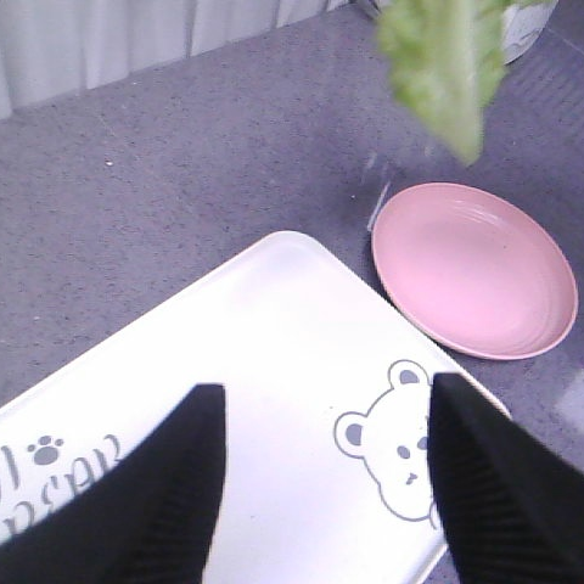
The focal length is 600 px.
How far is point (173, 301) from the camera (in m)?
0.482
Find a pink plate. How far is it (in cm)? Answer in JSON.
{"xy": [472, 270], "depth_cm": 58.1}
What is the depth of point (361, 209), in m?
0.603
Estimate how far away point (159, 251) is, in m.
0.521
